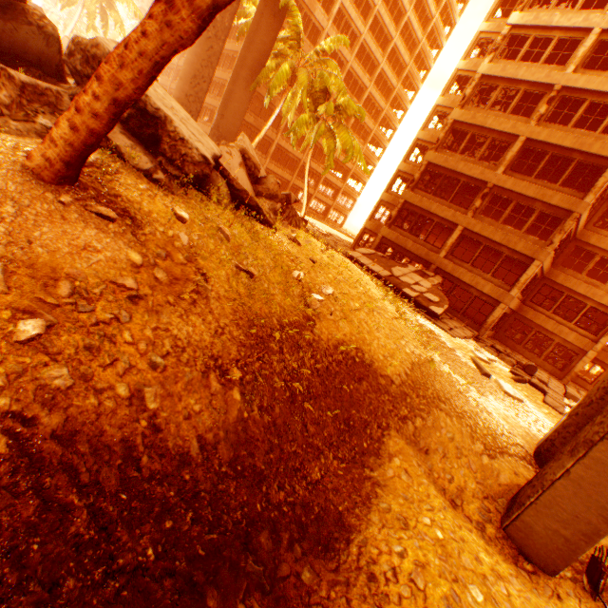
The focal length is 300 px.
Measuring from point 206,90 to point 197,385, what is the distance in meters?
20.6

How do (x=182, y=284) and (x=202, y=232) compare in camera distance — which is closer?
(x=182, y=284)

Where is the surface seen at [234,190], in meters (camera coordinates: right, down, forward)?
(-1.71, -2.78, 7.45)

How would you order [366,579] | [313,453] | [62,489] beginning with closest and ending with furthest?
[62,489]
[366,579]
[313,453]

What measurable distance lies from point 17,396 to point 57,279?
1.33 m

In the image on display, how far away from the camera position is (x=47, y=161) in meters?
3.65

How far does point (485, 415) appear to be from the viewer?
9.54m

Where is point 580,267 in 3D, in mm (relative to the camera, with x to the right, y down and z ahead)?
(25193, -3327, 27656)

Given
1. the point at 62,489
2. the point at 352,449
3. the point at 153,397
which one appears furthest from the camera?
the point at 352,449

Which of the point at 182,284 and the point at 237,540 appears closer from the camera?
the point at 237,540

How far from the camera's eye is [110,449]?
2.99 m

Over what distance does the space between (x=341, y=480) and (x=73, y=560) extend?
4574 millimetres

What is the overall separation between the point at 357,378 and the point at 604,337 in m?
21.1

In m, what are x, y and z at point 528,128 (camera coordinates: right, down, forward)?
(13.57, -10.59, 18.36)

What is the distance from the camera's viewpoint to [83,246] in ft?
12.3

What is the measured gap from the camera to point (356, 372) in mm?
7680

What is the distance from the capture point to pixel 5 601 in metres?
2.03

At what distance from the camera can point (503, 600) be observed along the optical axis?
17.4ft

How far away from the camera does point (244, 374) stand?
5023 millimetres

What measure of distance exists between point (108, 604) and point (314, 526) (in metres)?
3.33

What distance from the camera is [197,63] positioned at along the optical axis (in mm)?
17453

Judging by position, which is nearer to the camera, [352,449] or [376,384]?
[352,449]

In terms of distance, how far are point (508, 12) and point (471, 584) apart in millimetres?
39178
